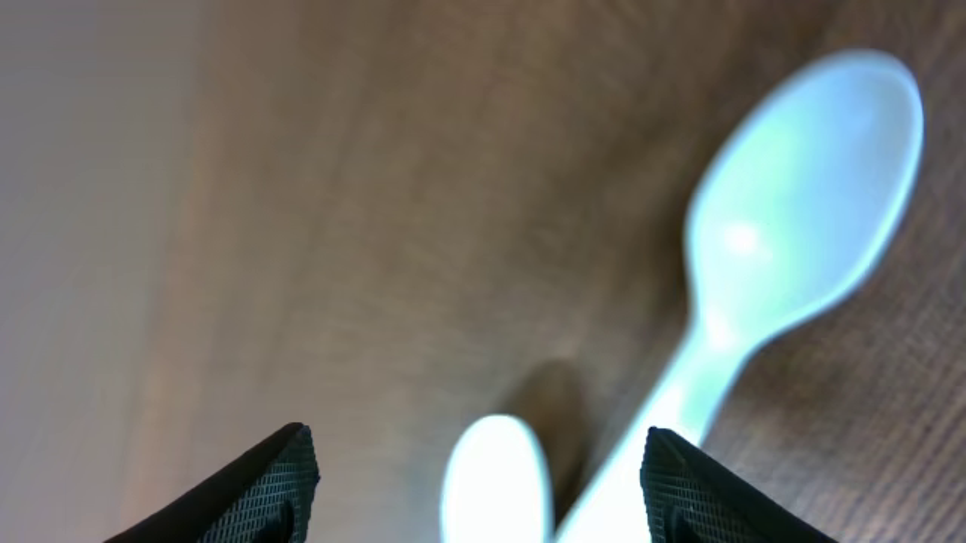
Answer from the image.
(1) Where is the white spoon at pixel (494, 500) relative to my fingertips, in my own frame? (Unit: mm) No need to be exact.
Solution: You'd move 5 millimetres to the right, 50 millimetres down and 30 millimetres forward.
